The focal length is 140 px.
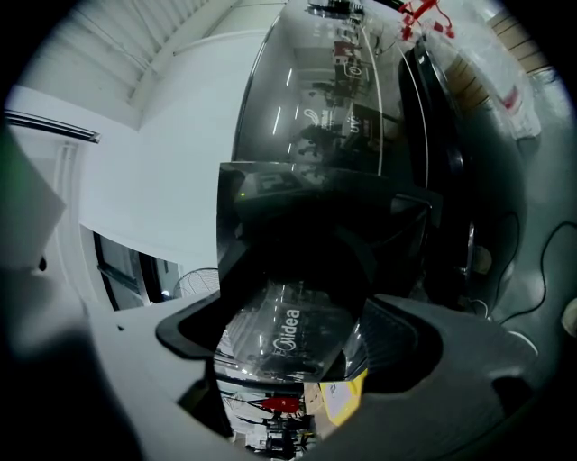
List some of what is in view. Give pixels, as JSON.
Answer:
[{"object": "drawer", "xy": [297, 306]}]

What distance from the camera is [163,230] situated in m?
0.712
